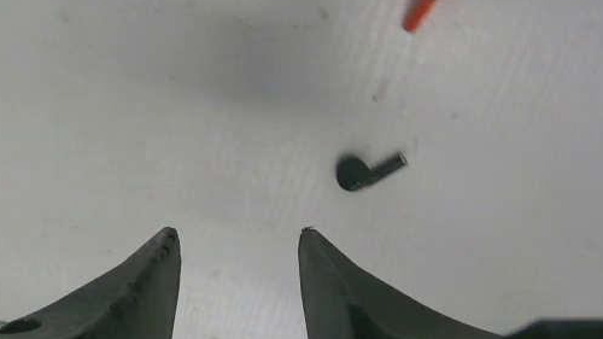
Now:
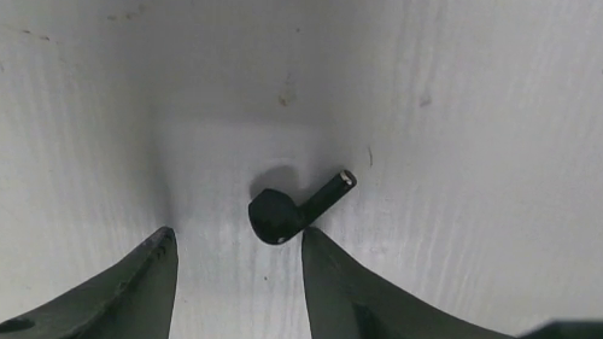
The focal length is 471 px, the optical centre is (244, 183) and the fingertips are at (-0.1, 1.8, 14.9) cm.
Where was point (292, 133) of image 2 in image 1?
[376, 118]
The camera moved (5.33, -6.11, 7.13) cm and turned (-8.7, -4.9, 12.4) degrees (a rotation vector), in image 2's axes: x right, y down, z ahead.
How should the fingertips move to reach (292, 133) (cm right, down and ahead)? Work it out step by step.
Match in image 1: (376, 118)
Lens distortion: small
Without the rotation = (376, 118) rotated by (8.7, 4.9, -12.4) degrees = (400, 7)
Parallax in y = 7 - 133 = -126 px
Pixels from centre = 7 - 183 = -176 px
Depth = (focal length * move down - pixels from centre * move ahead) / parallax = (471 * (-6.11) - (-176) * 7.13) / (-126) = (-2877.81 - (-1254.88)) / (-126) = -1622.93 / (-126) = 12.9 cm
Right of the camera = (x - centre x) * depth / focal length = (292 - 244) * 12.9 / 471 = 1.3 cm
Down from the camera = (y - centre y) * depth / focal length = (133 - 183) * 12.9 / 471 = -1.4 cm
From the fingertips = (right, down, depth) - fingertips = (1.3, -1.4, 12.9) - (-0.1, 1.8, 14.9) = (1.4, -3.2, -2.0) cm
Would the fingertips close on that exact spot? no
